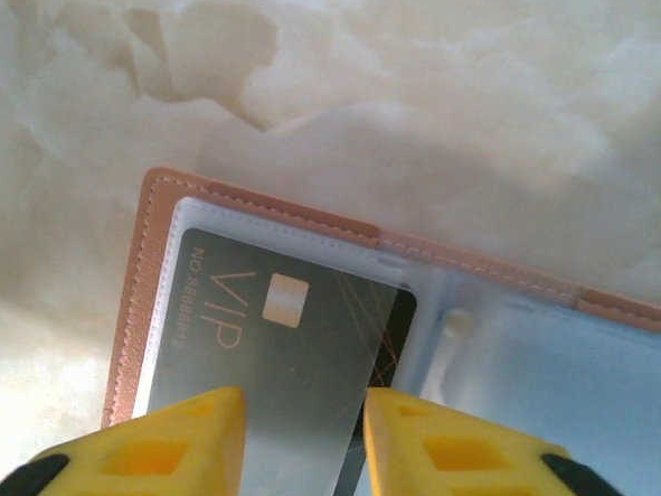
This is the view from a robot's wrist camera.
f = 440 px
fingertip-to-card holder near column 488, row 323 lateral offset	Right: 4 cm
fingertip centering move for the dark VIP card	Left: 0 cm / up: 1 cm
